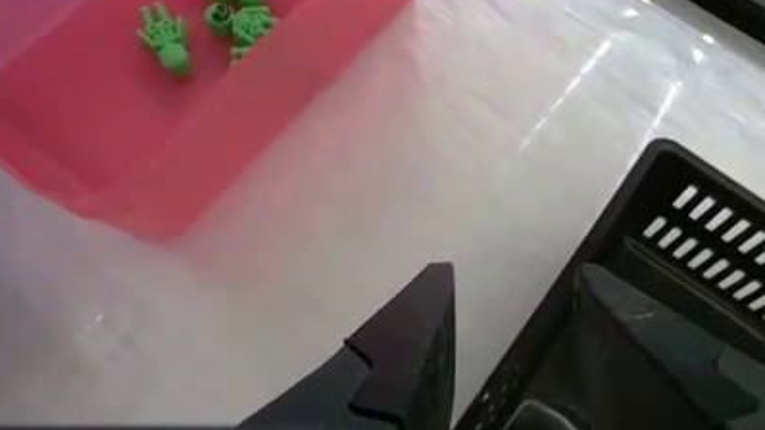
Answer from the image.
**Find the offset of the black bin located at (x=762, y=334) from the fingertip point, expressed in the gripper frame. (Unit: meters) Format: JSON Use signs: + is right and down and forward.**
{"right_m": 0.102, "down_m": 0.080, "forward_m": 0.110}

